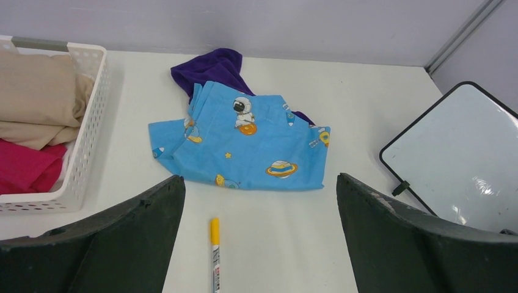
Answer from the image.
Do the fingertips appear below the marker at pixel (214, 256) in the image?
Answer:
No
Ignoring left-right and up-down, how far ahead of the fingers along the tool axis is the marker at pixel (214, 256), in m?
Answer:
0.043 m
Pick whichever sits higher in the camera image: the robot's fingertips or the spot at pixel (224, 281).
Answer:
The robot's fingertips
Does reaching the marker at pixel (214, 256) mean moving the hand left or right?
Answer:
Left
